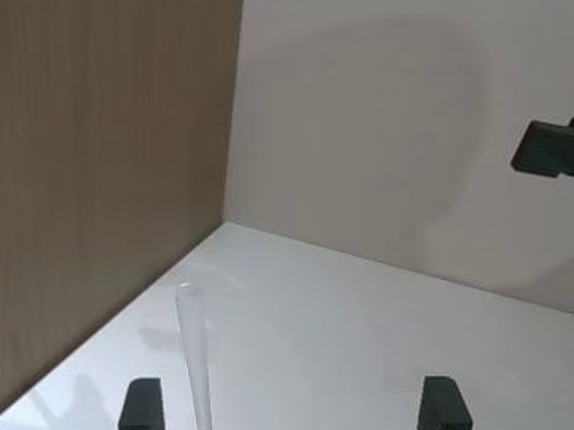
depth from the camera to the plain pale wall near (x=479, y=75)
The plain pale wall near (x=479, y=75) sits 24.9 inches from the camera.

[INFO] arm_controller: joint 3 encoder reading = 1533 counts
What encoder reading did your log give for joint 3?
1533 counts

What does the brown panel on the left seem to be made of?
Wood or wood-effect laminate

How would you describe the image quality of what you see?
Slightly soft and low-resolution

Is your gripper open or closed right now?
Your gripper is open, with its two fingers well apart.

